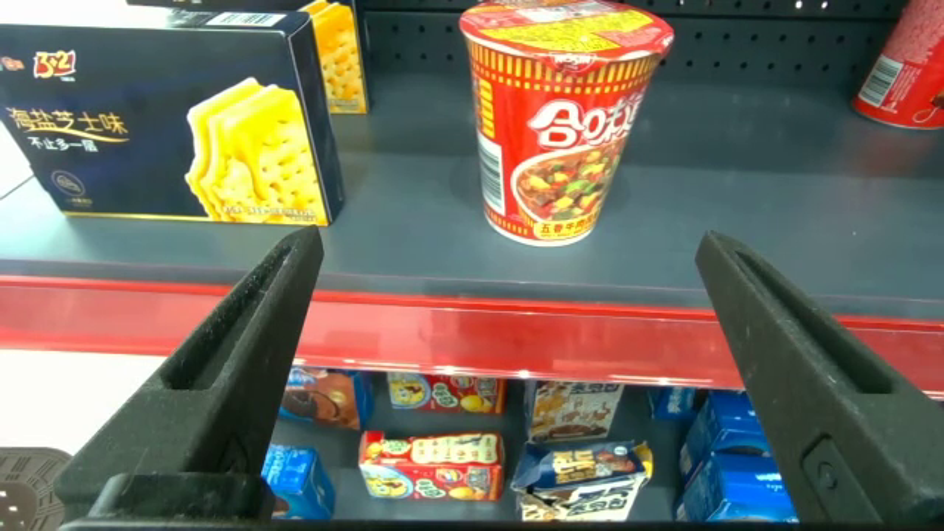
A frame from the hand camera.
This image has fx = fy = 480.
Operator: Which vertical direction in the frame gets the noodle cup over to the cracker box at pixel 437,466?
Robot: down
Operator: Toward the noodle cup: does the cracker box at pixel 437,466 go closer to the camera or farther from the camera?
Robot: closer
